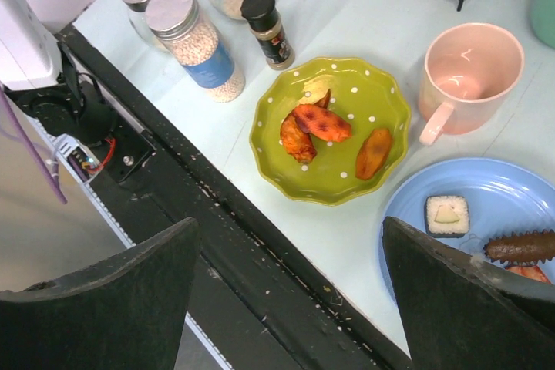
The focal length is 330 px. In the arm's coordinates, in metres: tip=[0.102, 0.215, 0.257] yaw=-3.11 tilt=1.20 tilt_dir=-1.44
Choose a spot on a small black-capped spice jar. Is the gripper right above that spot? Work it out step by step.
Small black-capped spice jar: pixel (253, 15)
Going straight down, the gripper lands at: (347, 263)
Offset right in the picture ~ -0.080 m
Offset up in the picture ~ 0.266 m
Picture right, in the arm's axes = (cos(yaw), sin(yaw)) = (cos(-3.11), sin(-3.11)) = (-1.000, -0.032)
Picture up, in the arm's axes = (-sin(yaw), cos(yaw)) = (0.032, -1.000)
Move = offset right * picture right + offset up * picture up = -0.080 * (-1.000, -0.032) + 0.266 * (0.032, -1.000) = (0.089, -0.263) m
New position = tip + move = (0.102, 0.215) + (0.089, -0.263) = (0.191, -0.048) m
Length of the move = sqrt(0.089**2 + (-0.263)**2) = 0.278 m
Lined up (within 0.02 m)? 0.278 >= 0.02, so no
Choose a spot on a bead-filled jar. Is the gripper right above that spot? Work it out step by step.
Bead-filled jar: pixel (181, 26)
Going straight down, the gripper lands at: (347, 263)
Offset right in the picture ~ -0.142 m
Offset up in the picture ~ 0.230 m
Picture right, in the arm's axes = (cos(yaw), sin(yaw)) = (cos(-3.11), sin(-3.11)) = (-1.000, -0.032)
Picture up, in the arm's axes = (-sin(yaw), cos(yaw)) = (0.032, -1.000)
Move = offset right * picture right + offset up * picture up = -0.142 * (-1.000, -0.032) + 0.230 * (0.032, -1.000) = (0.149, -0.225) m
New position = tip + move = (0.102, 0.215) + (0.149, -0.225) = (0.251, -0.010) m
Length of the move = sqrt(0.149**2 + (-0.225)**2) = 0.270 m
Lined up (within 0.02 m)? 0.270 >= 0.02, so no
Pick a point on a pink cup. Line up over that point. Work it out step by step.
Pink cup: pixel (475, 55)
Going straight down, the gripper lands at: (347, 263)
Offset right in the picture ~ 0.153 m
Offset up in the picture ~ 0.208 m
Picture right, in the arm's axes = (cos(yaw), sin(yaw)) = (cos(-3.11), sin(-3.11)) = (-1.000, -0.032)
Picture up, in the arm's axes = (-sin(yaw), cos(yaw)) = (0.032, -1.000)
Move = offset right * picture right + offset up * picture up = 0.153 * (-1.000, -0.032) + 0.208 * (0.032, -1.000) = (-0.146, -0.213) m
New position = tip + move = (0.102, 0.215) + (-0.146, -0.213) = (-0.044, 0.002) m
Length of the move = sqrt((-0.146)**2 + (-0.213)**2) = 0.258 m
Lined up already (within 0.02 m)? 0.258 >= 0.02, so no
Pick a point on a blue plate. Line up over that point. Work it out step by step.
Blue plate: pixel (516, 203)
Going straight down, the gripper lands at: (347, 263)
Offset right in the picture ~ 0.180 m
Offset up in the picture ~ 0.055 m
Picture right, in the arm's axes = (cos(yaw), sin(yaw)) = (cos(-3.11), sin(-3.11)) = (-1.000, -0.032)
Picture up, in the arm's axes = (-sin(yaw), cos(yaw)) = (0.032, -1.000)
Move = offset right * picture right + offset up * picture up = 0.180 * (-1.000, -0.032) + 0.055 * (0.032, -1.000) = (-0.178, -0.061) m
New position = tip + move = (0.102, 0.215) + (-0.178, -0.061) = (-0.076, 0.154) m
Length of the move = sqrt((-0.178)**2 + (-0.061)**2) = 0.188 m
Lined up already (within 0.02 m)? 0.188 >= 0.02, so no
